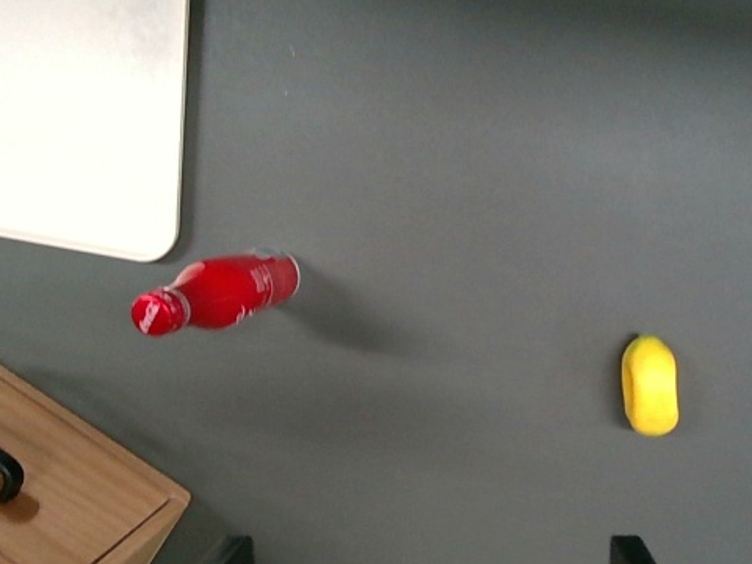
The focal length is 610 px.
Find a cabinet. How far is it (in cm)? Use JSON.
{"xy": [49, 498], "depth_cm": 49.1}
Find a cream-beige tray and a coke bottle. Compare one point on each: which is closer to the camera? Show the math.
Cream-beige tray: at (65, 105), depth ≈ 51.8 cm
Coke bottle: at (213, 292), depth ≈ 41.2 cm
Compare the depths: 41.2 < 51.8
Closer to the camera: coke bottle
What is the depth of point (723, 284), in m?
0.512
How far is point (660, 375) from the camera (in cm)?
48.3
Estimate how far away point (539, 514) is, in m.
0.575
